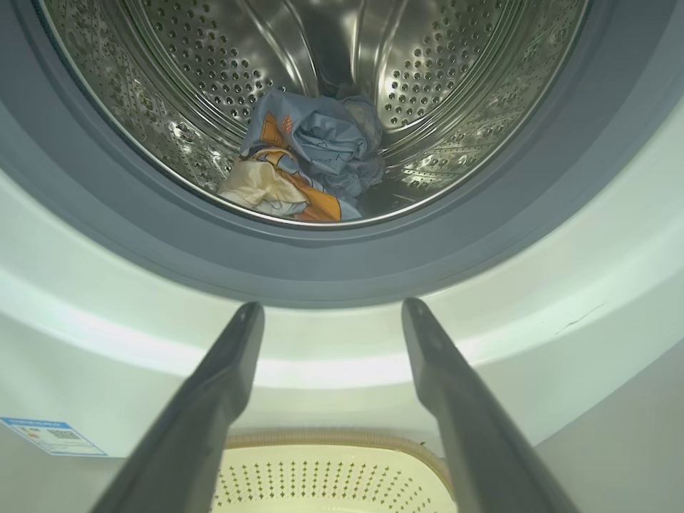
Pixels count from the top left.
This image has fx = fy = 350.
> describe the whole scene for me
The view looks into an open front-loading washer with a grey rim and white body, with a small bundle of blue, orange and cream fabric inside. Two dark gripper fingers reach in from the bottom, with a cream perforated basket below and between them. A blue and white sticker is on the machine at the lower left.
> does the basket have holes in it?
Yes, lots of small ones.
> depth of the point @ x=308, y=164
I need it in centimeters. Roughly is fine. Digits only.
33
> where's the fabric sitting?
It's at the bottom of a perforated metal washing machine drum.
